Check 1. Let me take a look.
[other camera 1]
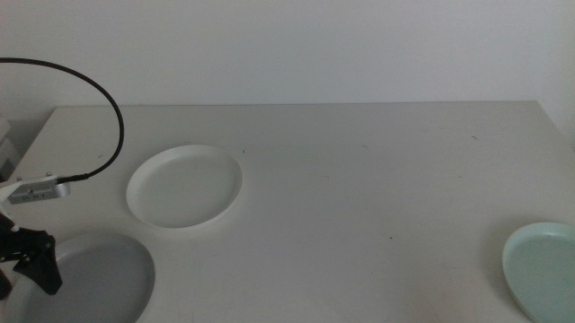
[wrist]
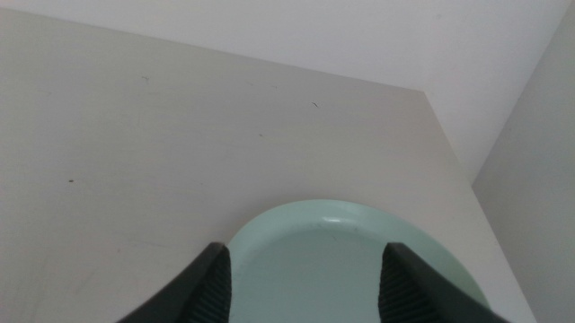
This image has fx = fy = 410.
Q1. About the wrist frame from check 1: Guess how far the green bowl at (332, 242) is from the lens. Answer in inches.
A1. The camera is separated from the green bowl at (332, 242) by 12.7 in.

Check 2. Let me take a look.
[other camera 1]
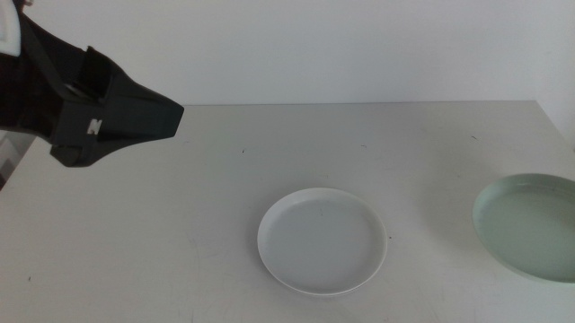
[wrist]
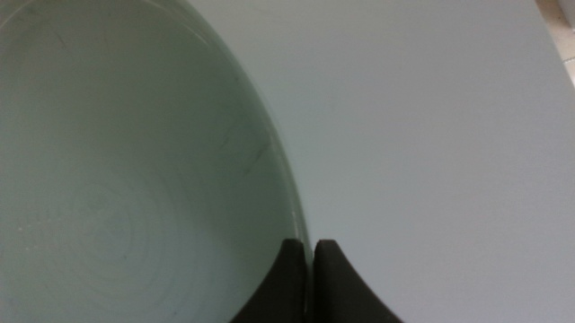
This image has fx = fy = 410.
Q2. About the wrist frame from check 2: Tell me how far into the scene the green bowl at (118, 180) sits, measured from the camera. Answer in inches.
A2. From the lens, the green bowl at (118, 180) is about 6.0 in away.

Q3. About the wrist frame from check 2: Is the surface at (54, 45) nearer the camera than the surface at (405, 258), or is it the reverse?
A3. Measured from the camera, the closer of the surface at (54, 45) and the surface at (405, 258) is the surface at (54, 45).

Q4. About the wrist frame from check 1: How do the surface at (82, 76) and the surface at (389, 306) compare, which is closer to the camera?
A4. Of the surface at (82, 76) and the surface at (389, 306), the shallower in depth is the surface at (389, 306).

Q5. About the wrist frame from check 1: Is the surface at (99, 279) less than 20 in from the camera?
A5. Yes.

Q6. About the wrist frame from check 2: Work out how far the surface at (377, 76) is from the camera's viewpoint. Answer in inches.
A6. From where the picture was taken, the surface at (377, 76) is about 7.3 in away.

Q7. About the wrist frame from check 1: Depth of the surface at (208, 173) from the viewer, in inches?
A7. In camera coordinates, the surface at (208, 173) has a depth of 14.7 in.

